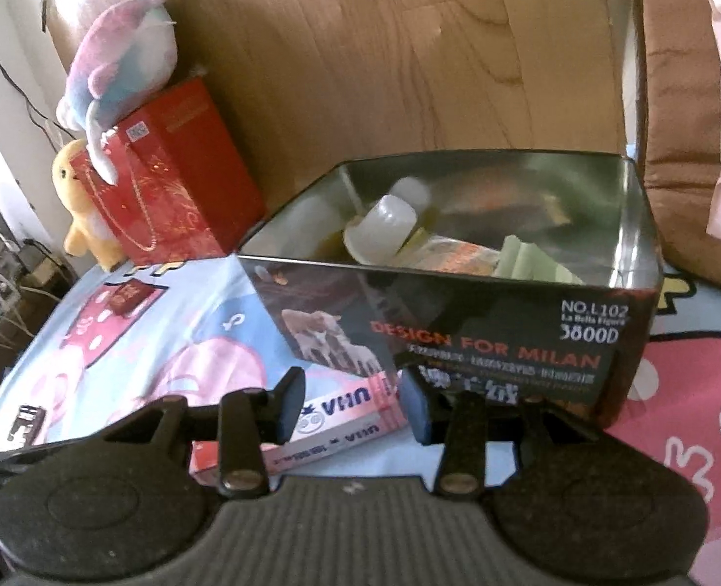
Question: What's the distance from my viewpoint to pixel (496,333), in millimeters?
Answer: 126 mm

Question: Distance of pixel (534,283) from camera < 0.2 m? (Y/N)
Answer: Y

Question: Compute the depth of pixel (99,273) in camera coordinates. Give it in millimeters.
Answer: 487 mm

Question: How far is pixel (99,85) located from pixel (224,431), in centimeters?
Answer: 34.3 cm

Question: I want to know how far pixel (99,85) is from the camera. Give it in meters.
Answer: 0.231 m

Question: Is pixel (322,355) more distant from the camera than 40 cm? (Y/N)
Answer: N

